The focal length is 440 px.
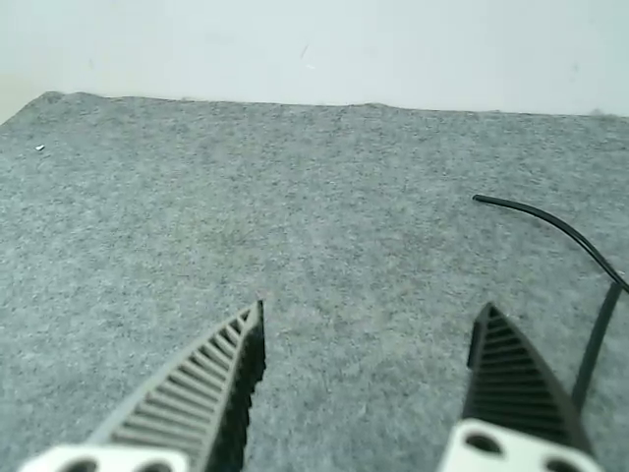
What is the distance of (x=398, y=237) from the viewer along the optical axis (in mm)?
282

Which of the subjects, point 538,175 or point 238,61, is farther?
point 238,61

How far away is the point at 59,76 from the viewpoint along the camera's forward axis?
503mm

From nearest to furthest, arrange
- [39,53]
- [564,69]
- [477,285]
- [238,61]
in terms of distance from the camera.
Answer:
[477,285]
[564,69]
[238,61]
[39,53]

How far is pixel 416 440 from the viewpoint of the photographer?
19.9 centimetres

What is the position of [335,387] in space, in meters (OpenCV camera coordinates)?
(0.012, 0.074, 0.218)

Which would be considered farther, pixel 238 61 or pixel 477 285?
pixel 238 61

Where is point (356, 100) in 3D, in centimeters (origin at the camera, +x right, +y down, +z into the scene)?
(4.3, -13.2, 42.9)

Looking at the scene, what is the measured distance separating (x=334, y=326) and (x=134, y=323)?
116mm

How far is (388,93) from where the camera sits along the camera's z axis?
41.6 cm

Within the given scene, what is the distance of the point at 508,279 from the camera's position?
0.25 meters

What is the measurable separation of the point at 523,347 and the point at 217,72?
16.67 inches

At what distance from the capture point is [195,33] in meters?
0.43

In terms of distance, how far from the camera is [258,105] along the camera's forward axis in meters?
0.41

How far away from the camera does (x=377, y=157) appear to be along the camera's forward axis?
34.1 centimetres

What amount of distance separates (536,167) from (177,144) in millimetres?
282

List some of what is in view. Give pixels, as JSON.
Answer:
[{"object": "thin black cord", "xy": [561, 230]}]

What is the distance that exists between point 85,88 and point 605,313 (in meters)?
0.53
